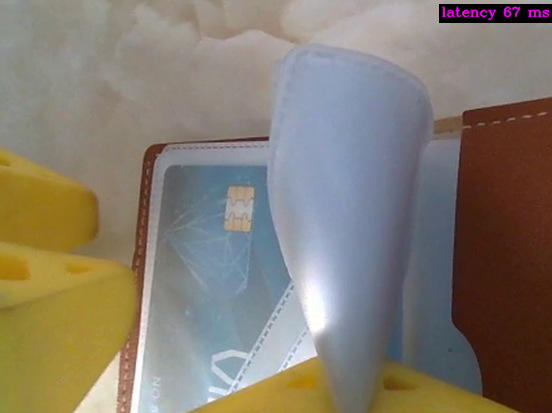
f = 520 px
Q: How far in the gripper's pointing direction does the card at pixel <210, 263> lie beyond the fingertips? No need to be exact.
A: 40 mm more.
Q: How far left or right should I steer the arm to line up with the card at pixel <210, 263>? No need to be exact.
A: For the card at pixel <210, 263>: 34 mm to the left.
